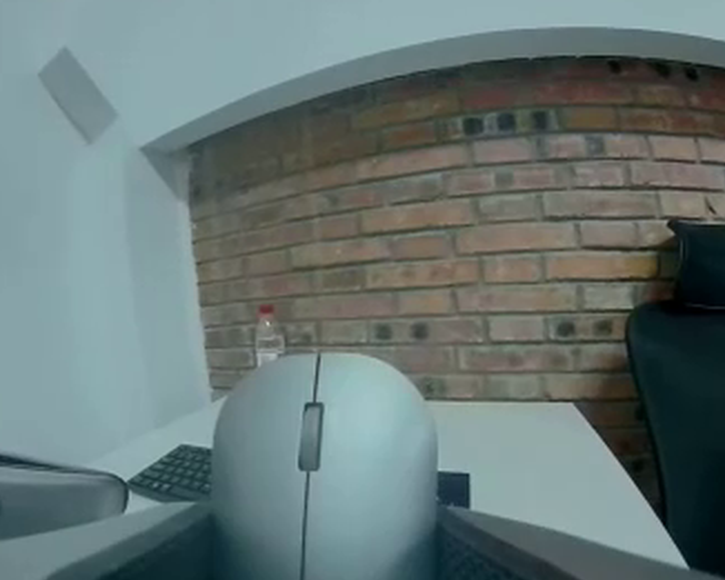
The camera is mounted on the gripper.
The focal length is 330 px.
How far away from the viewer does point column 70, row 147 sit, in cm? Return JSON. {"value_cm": 60.4}
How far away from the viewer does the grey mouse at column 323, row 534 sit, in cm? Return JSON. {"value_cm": 6.2}
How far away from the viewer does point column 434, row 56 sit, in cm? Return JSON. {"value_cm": 58.5}
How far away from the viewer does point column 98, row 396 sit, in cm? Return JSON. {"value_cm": 58.5}
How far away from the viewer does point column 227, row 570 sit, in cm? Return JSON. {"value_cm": 6.2}
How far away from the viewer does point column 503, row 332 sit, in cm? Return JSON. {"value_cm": 64.8}
